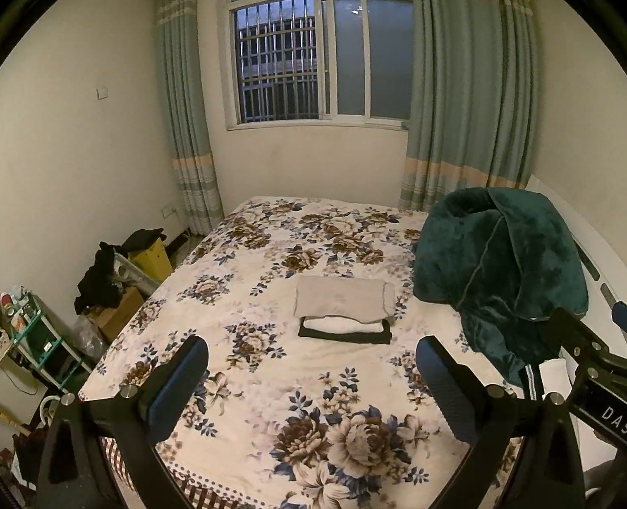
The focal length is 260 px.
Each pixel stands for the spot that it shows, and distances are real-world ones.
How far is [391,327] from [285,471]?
55.9 centimetres

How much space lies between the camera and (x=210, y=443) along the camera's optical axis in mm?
470

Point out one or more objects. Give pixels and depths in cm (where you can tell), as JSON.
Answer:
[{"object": "floral bed", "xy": [268, 396], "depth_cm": 60.4}, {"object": "shelf cart", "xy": [40, 342]}]

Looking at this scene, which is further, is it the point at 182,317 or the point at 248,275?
the point at 248,275

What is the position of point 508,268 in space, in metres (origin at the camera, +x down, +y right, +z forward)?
(0.051, 0.733, 0.742)

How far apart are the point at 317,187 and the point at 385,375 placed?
143.8cm

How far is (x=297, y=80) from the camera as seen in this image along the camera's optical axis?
5.051ft

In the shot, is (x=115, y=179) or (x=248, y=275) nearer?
(x=248, y=275)

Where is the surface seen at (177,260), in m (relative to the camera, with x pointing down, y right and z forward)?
(0.047, -1.113, 1.859)

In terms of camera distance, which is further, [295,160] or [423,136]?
[295,160]

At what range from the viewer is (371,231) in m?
1.275

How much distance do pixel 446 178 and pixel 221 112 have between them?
5.601 feet

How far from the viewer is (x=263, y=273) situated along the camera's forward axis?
40.46 inches

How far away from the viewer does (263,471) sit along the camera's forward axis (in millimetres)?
425

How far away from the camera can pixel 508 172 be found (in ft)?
3.945

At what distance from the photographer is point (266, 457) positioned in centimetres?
45.7

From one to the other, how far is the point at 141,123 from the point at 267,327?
1.829 m

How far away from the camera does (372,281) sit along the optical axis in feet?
2.695
